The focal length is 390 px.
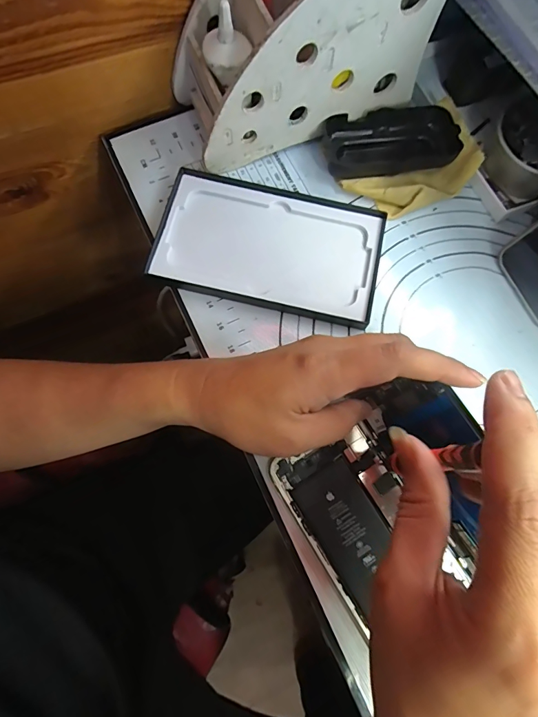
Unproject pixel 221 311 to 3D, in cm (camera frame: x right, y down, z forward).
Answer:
(-3.6, -3.6, 30.2)

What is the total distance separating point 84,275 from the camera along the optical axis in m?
0.50

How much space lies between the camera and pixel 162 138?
33.1 cm

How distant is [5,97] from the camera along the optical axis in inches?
10.91

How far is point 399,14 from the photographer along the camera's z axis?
0.838 ft

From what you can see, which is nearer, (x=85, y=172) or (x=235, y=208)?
(x=235, y=208)

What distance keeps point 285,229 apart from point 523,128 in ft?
0.68

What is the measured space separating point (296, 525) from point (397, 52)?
0.34 m

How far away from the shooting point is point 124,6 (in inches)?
10.18

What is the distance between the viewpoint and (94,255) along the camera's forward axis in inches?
18.73

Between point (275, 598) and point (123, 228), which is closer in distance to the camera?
point (123, 228)

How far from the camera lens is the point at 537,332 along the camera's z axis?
0.30 metres

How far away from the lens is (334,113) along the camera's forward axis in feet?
1.02

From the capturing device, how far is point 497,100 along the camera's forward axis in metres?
0.35

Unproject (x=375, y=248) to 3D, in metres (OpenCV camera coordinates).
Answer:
(0.084, -0.086, 0.307)

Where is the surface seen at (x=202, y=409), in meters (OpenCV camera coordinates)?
(-0.039, 0.030, 0.232)

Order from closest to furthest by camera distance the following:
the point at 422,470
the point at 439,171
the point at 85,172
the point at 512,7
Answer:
the point at 422,470, the point at 512,7, the point at 439,171, the point at 85,172

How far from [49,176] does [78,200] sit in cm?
3.7

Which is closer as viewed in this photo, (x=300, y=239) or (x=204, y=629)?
(x=300, y=239)

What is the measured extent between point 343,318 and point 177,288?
127mm

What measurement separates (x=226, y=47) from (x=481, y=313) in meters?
0.26

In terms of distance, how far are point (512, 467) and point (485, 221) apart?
26.8 cm

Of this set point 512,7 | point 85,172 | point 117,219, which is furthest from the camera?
point 117,219
